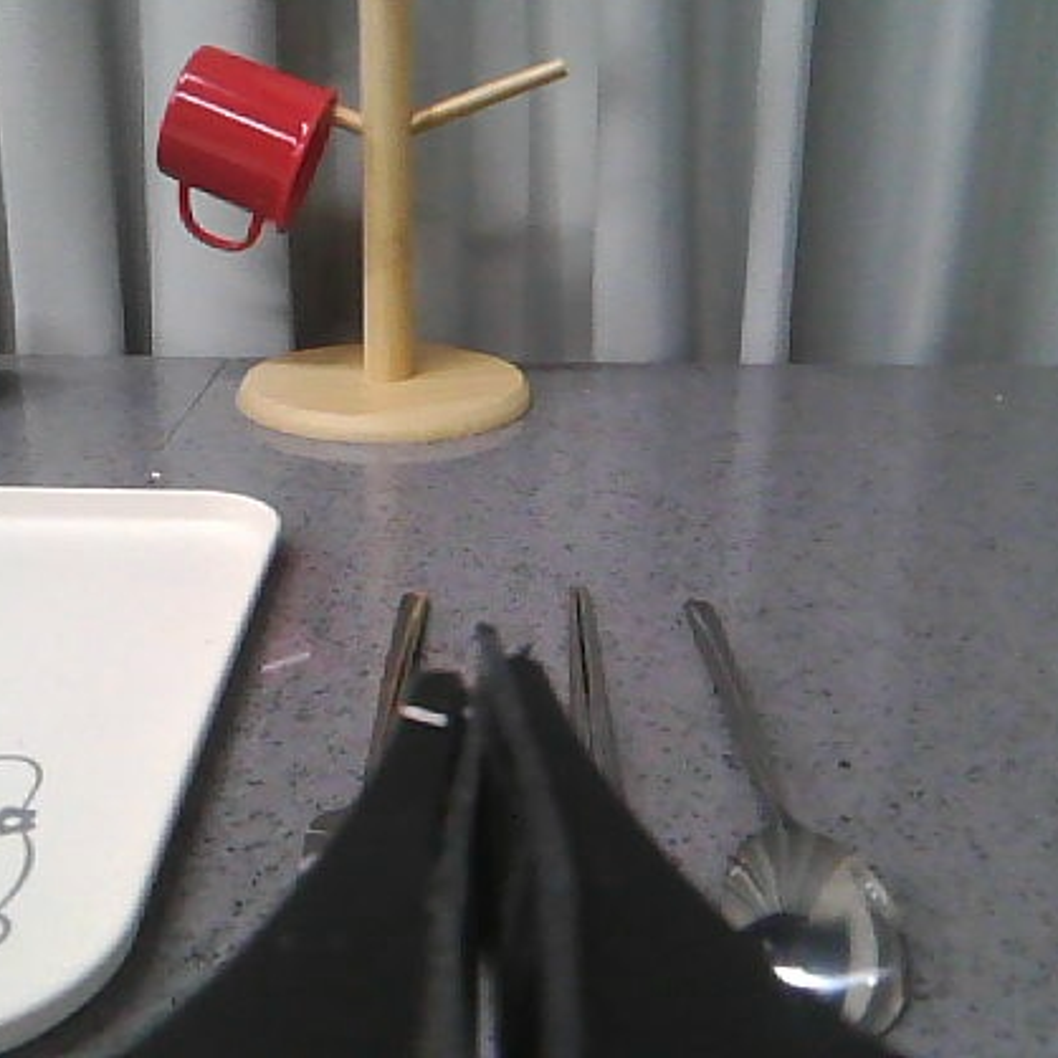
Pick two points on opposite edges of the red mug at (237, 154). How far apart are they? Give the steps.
True size ≈ 7.0 cm
Edges: (159, 126), (309, 181)
Size in the image = √((309 − 159)² + (181 − 126)²) = 160 px
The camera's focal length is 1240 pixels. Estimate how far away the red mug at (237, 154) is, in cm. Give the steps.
Depth = focal length × true size / size in the image = 1240 × 7.0 / 160 = 54.2 cm
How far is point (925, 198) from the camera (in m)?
0.71
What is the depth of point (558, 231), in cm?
71.9
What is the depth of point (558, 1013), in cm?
6.4
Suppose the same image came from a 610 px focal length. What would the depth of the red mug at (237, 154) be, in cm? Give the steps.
Depth = focal length × true size / size in the image = 610 × 7.0 / 160 = 26.7 cm
